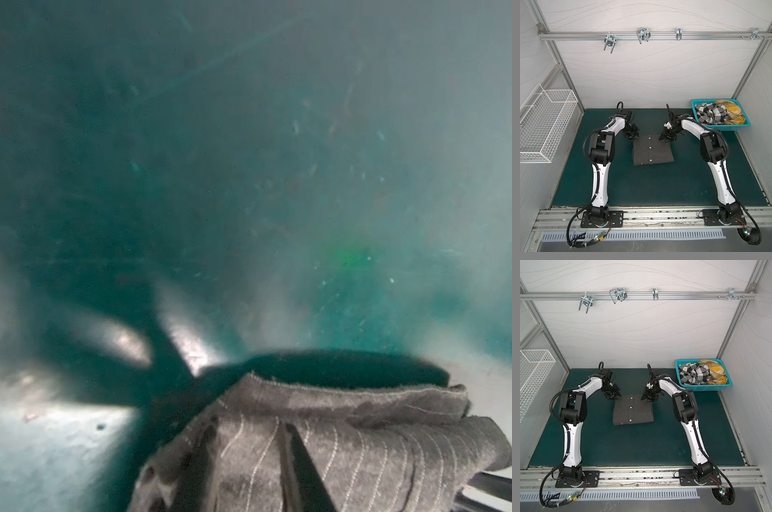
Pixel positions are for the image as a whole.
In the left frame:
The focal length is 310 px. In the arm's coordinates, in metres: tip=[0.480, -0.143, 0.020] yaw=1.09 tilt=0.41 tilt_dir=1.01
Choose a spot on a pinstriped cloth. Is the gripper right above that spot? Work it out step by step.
Pinstriped cloth: pixel (339, 435)
Where the gripper would land: (235, 430)
Offset right in the picture ≈ 0.041 m
Offset up in the picture ≈ -0.017 m
Picture right, in the arm's axes = (cos(yaw), sin(yaw)) = (cos(1.09), sin(1.09)) = (0.462, 0.887)
Picture up, in the arm's axes = (-sin(yaw), cos(yaw)) = (-0.887, 0.462)
Move = offset right · picture right + offset up · picture up = 0.041 · (0.462, 0.887) + (-0.017) · (-0.887, 0.462) = (0.034, 0.029) m
New position = tip + move = (0.480, -0.143) + (0.034, 0.029) = (0.514, -0.114) m
Distance to move = √(0.034² + 0.029²) = 0.045 m
Lined up (within 0.02 m)? 0.045 ≥ 0.02, so no
